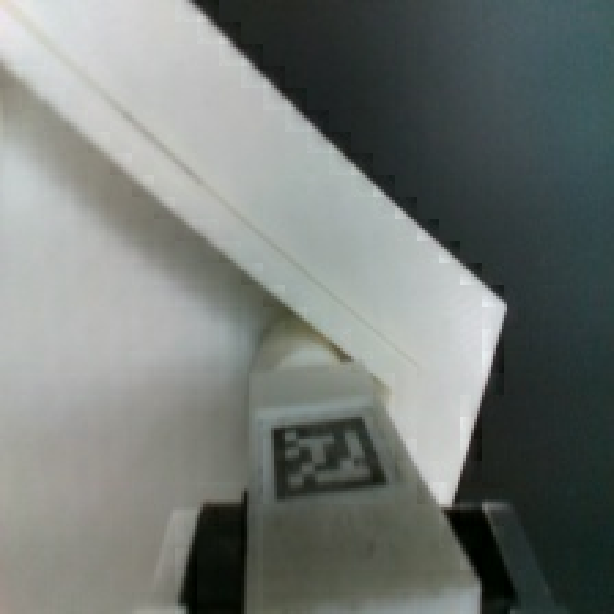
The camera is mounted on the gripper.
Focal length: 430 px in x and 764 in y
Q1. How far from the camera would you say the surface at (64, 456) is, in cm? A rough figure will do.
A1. It's about 14 cm away.

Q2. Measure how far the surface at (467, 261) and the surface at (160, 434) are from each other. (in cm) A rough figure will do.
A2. That's roughly 11 cm.

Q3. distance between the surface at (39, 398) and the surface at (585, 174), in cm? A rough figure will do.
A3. Best guess: 19 cm.

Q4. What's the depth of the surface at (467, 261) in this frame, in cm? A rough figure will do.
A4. 15 cm or so.

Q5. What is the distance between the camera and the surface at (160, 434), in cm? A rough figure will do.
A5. Approximately 14 cm.

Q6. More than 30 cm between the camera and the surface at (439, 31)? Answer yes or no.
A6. No.

